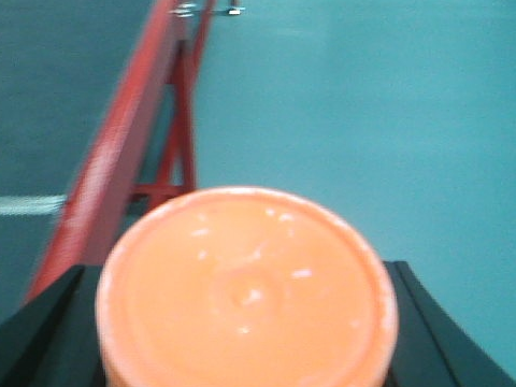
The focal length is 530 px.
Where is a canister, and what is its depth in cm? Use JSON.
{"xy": [245, 304], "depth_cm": 8.8}
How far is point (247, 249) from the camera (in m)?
0.10
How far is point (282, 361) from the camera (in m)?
0.08
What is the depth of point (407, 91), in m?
2.03
